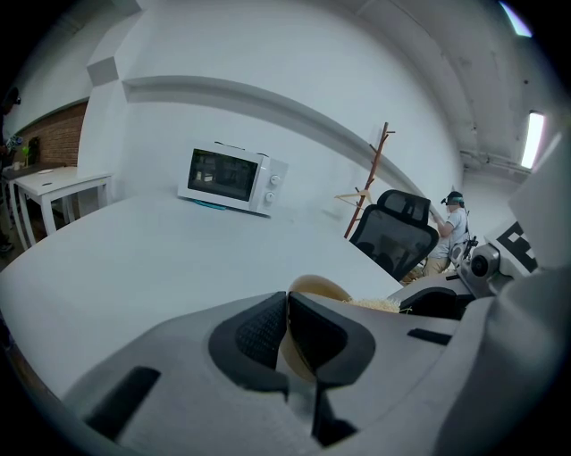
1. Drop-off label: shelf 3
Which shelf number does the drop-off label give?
Shelf 3
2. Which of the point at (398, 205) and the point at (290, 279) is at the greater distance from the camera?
the point at (398, 205)
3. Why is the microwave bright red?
It's actually white, with a dark door window.
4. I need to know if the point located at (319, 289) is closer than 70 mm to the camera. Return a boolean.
false
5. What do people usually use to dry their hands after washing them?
A towel
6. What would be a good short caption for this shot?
Gripper's view of a white room
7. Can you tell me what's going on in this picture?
A gripper's dark fingers reach over a white tabletop with a microwave on it, while an office chair, a wooden coat stand and a person appear in the background.
